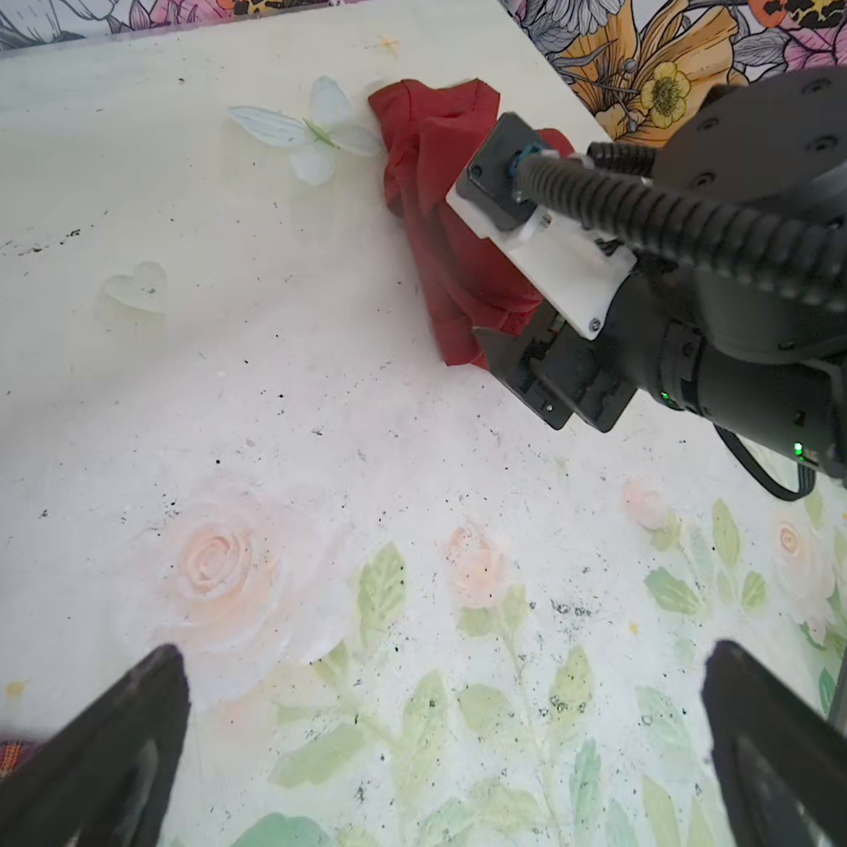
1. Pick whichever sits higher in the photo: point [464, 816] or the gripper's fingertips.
The gripper's fingertips
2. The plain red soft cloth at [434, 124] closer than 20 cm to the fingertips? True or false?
False
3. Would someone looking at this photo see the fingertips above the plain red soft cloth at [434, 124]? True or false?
False
